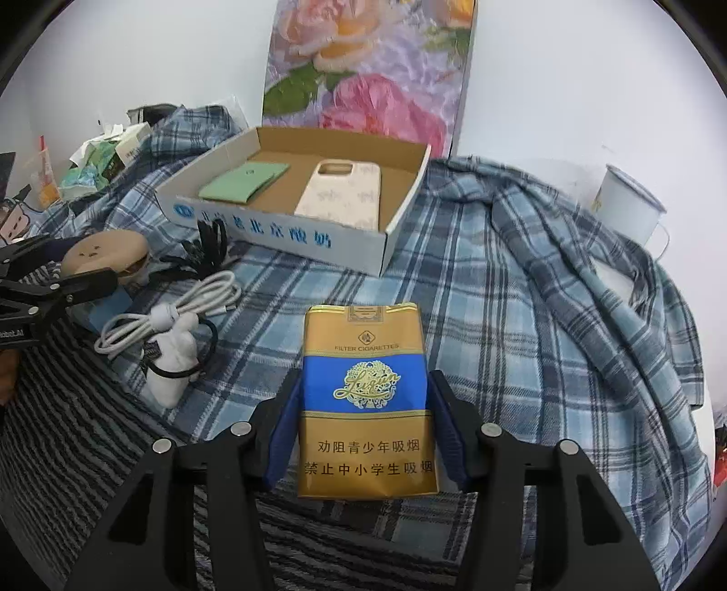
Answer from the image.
| more distant: the surface at (490, 253) or the gold-and-blue soft cigarette pack at pixel (366, 400) | The surface at (490, 253). |
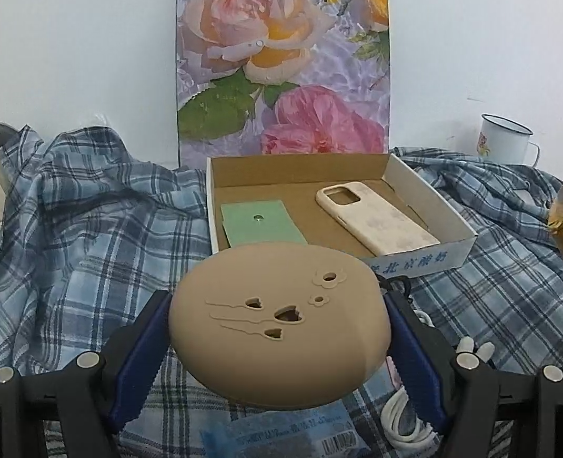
| more distant: the surface at (125, 154) or the enamel mug at pixel (504, 140) | The enamel mug at pixel (504, 140). |
